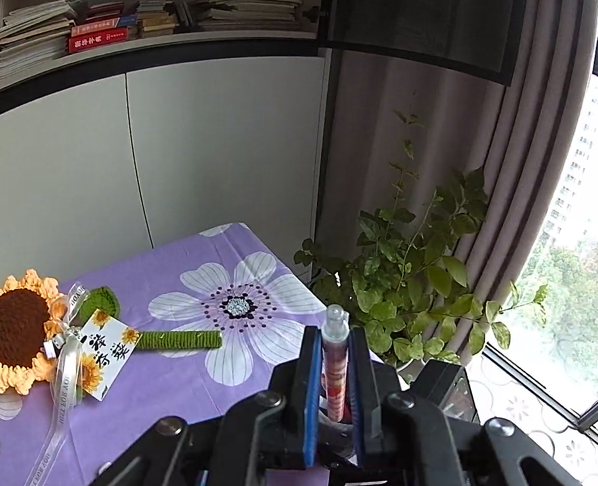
Input: What's the camera depth reading for the leafy plant at column 411, row 280? No need to be exact. Reply in plain English.
Output: Estimated at 28 inches.
Input: Give the depth of the red-patterned pen at column 336, row 364 relative to the camera. No need to be exact. Reply in plain English.
Output: Estimated at 5 inches.
Input: The worktop at column 254, row 280 and the white cabinet doors at column 127, row 154: which is further from the camera? Reply in plain English.
Output: Looks like the white cabinet doors.
Input: The curtain at column 537, row 165 and the spot at column 544, row 404: which one is nearer to the camera? Reply in plain English.
Output: Looks like the curtain at column 537, row 165.
Input: How far away from the viewer does the spot at column 504, row 90 sit? No need to be exact. Reply in plain English.
Output: Depth: 20 inches.
Input: So how far away from us is the spot at column 246, row 154 in this picture? No need to be exact. Reply in plain English.
Output: Roughly 32 inches from the viewpoint.
Input: How far do you reckon the worktop at column 254, row 280 is from the white cabinet doors at column 127, row 154? No need to be exact. Reply in plain English.
Output: About 17 inches apart.
